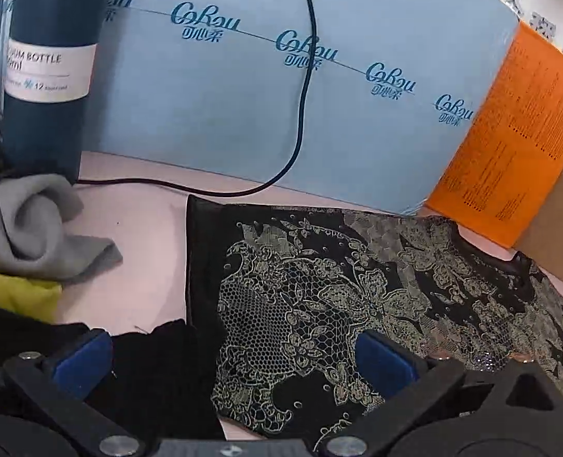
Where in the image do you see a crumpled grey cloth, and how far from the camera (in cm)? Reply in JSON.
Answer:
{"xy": [44, 224], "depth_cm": 20.7}

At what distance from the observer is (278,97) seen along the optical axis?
1.058ft

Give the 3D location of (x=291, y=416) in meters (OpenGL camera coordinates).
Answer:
(0.009, -0.114, -0.217)

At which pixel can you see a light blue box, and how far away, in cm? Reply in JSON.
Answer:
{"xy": [231, 83], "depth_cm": 30.6}

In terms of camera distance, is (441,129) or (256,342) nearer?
(256,342)

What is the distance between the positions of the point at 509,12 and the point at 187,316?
0.42m

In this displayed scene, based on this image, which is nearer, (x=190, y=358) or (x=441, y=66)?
(x=190, y=358)

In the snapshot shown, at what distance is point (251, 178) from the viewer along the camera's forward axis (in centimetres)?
37.2

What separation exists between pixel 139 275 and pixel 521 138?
46.9cm

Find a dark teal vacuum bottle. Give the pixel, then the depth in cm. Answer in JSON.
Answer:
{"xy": [50, 57], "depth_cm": 20.5}

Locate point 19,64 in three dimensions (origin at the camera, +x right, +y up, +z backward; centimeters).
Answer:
(-17.0, 11.3, -19.7)

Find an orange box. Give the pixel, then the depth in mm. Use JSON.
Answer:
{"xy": [516, 135], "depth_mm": 421}

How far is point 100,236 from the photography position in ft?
0.89

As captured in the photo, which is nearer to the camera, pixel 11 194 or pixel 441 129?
pixel 11 194

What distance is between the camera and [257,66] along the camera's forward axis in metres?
0.30

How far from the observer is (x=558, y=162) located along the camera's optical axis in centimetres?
42.5

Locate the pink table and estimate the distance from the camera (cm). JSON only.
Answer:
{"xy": [138, 208], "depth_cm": 31.4}

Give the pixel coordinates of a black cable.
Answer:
(311, 57)

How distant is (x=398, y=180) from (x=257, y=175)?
0.502ft

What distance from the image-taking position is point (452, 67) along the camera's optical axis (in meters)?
0.33

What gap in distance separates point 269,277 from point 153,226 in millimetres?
103

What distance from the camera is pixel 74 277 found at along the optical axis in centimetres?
23.2

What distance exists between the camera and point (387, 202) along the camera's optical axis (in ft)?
1.39
